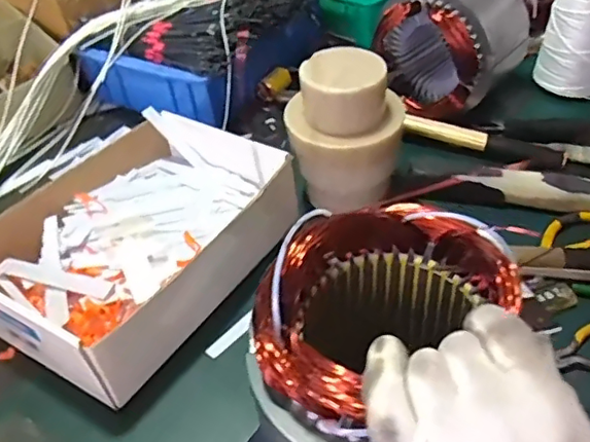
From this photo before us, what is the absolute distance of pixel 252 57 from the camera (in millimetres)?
779

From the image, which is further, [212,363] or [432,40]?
[432,40]

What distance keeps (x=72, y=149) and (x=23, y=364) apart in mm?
293

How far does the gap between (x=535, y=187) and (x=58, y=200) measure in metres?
0.459

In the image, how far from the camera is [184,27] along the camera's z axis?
691mm

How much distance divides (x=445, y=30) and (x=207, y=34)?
0.894 ft

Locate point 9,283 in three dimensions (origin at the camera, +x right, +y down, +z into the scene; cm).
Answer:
(-23.1, 4.9, 51.7)

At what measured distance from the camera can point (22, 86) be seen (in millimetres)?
715

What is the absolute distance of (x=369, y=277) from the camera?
1.177 ft

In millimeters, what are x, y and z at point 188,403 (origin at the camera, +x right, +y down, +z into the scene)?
(-78, 138, 465)

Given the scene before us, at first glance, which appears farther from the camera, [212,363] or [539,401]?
[212,363]

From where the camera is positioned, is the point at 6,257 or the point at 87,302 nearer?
the point at 87,302

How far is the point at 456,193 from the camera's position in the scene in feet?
1.951

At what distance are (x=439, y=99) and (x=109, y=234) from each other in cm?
39.3

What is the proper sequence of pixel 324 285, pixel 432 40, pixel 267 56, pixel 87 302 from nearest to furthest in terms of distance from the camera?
pixel 324 285 < pixel 87 302 < pixel 432 40 < pixel 267 56

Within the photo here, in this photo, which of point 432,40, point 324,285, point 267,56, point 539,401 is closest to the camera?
point 539,401

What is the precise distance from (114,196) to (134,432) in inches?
8.61

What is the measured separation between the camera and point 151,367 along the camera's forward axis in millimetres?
477

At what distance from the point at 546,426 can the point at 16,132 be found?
66.0cm

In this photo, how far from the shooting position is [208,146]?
612 millimetres

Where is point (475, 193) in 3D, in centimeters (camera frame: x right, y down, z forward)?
(18.8, -2.8, 58.3)

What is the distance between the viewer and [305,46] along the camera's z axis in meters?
0.860

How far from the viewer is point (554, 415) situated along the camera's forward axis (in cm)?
21.9
